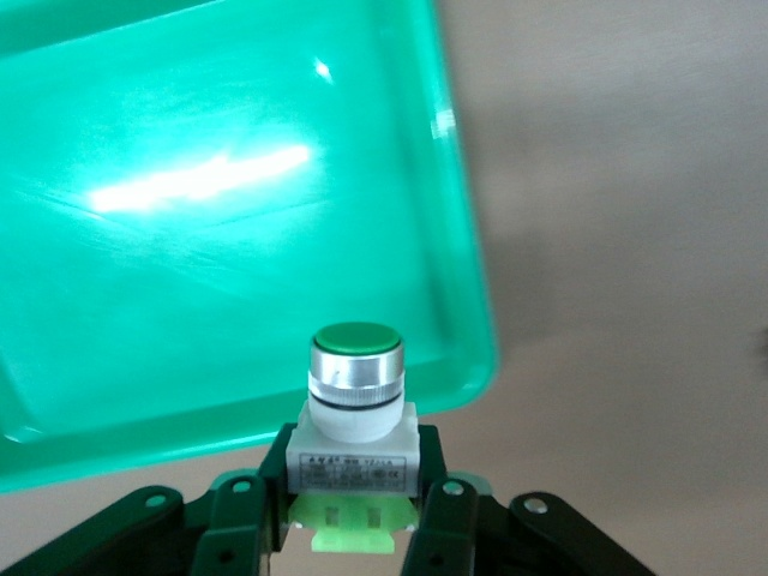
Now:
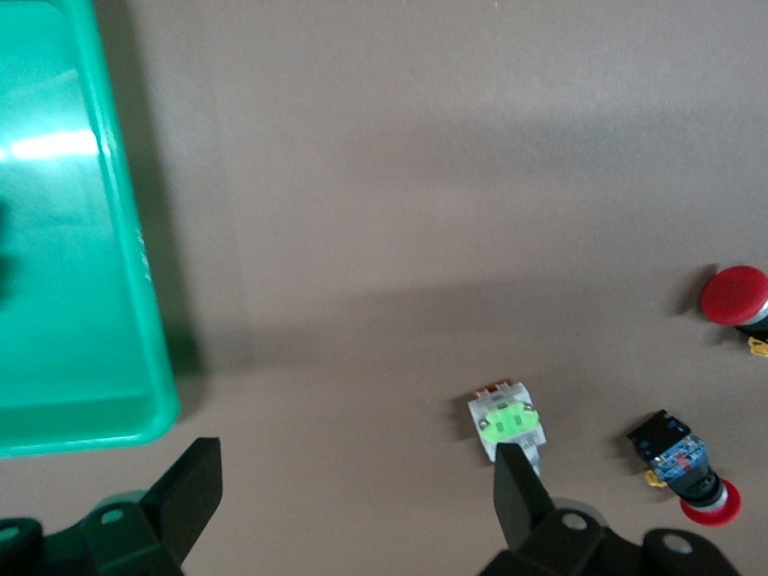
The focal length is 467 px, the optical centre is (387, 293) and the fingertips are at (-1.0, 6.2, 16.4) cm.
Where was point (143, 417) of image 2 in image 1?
[456, 374]
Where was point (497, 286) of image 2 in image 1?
out of view
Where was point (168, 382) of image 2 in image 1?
[491, 331]
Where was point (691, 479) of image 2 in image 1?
out of view
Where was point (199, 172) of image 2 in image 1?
[499, 110]
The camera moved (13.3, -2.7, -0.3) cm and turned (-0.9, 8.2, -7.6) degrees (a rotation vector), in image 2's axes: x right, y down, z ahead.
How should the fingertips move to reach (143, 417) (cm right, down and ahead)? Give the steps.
Same point in image 1: (456, 374)
Lens distortion: small
Corrected for the turn = (456, 374) rotated by (0.9, -8.2, 7.6) degrees = (378, 370)
Disparity in x = 378 − 143 = 235 px
Pixels from centre = 378 − 387 = -9 px
Depth = (focal length × move right − pixels from centre × move ahead) / disparity = (467 × 13.3 − (-9) × (-0.3)) / 235 = (6211.1 − 2.7) / 235 = 6208.4 / 235 = 26.4 cm
Right of the camera ≈ -14.0 cm
Down from the camera ≈ 7.1 cm
Offset = (right, down, depth) − fingertips = (-14.0, 7.1, 26.4) − (-1.0, 6.2, 16.4) = (-13.0, 0.9, 10.0) cm
Would closing now pinch that exact spot? no
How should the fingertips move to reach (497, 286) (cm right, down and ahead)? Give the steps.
Same point in image 1: out of view, so can't triangulate
Depth by eye ≈ 28.6 cm
Right of the camera = (x − centre x) × depth / focal length = (497 − 387) × 28.6 / 467 = 6.7 cm
Down from the camera = (y − centre y) × depth / focal length = (286 − 293) × 28.6 / 467 = -0.4 cm
Offset = (right, down, depth) − fingertips = (6.7, -0.4, 28.6) − (-1.0, 6.2, 16.4) = (7.7, -6.6, 12.2) cm
Would closing now pinch that exact spot? no
